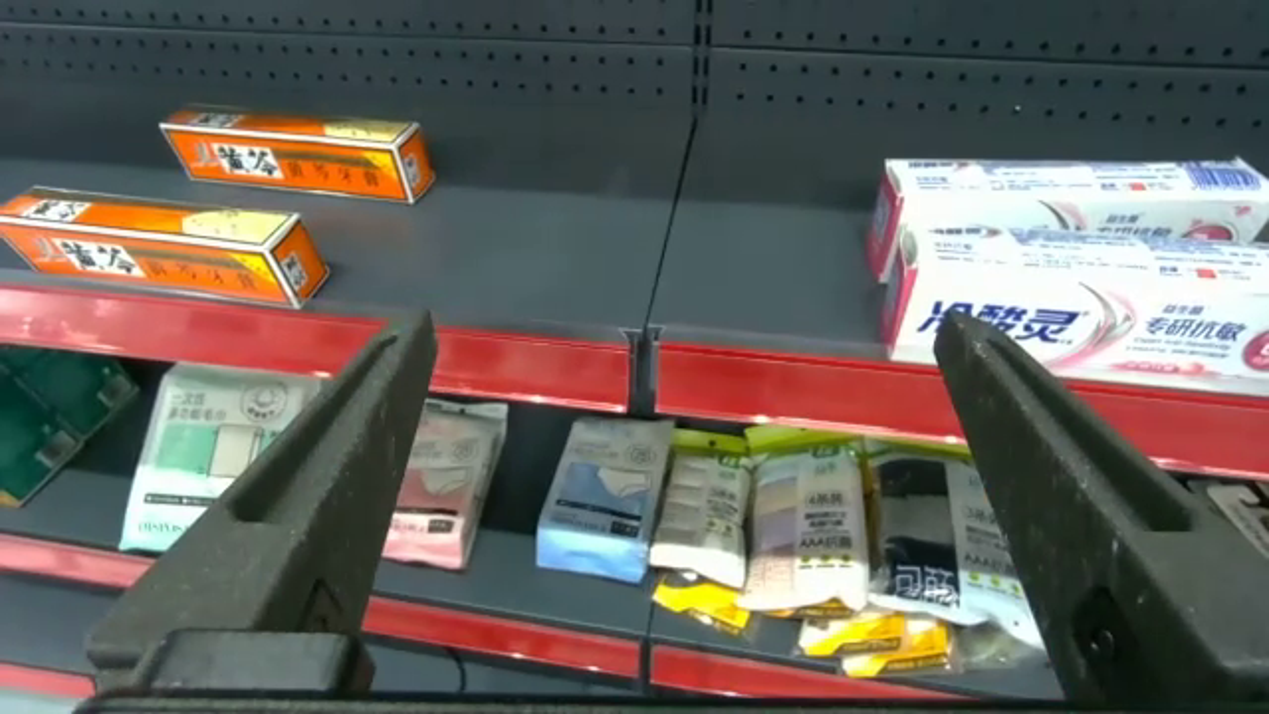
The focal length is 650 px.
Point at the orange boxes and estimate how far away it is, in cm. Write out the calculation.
Pixel: (294, 153)
Edges: (293, 190), (298, 118)
Size in the image = √((298 − 293)² + (190 − 118)²) = 72 px
Physical size ≈ 5.1 cm
Depth = focal length × physical size / size in the image = 650 × 5.1 / 72 = 46.0 cm
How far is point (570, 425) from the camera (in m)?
0.828
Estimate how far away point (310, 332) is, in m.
0.382
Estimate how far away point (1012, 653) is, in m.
0.593
